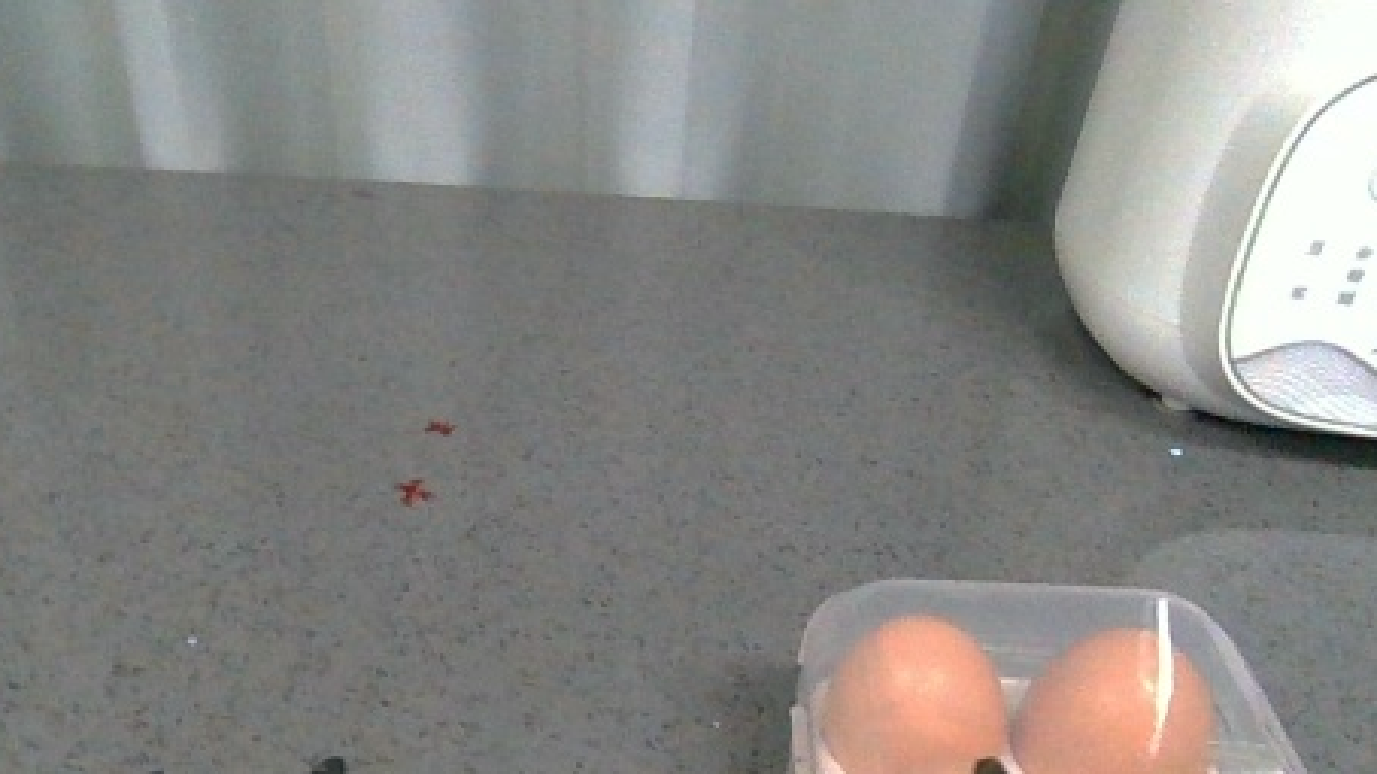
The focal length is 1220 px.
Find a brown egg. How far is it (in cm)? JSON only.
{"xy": [914, 699], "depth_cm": 26.1}
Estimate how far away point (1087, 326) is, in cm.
51.9
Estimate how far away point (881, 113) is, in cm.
66.5
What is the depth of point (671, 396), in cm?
50.1
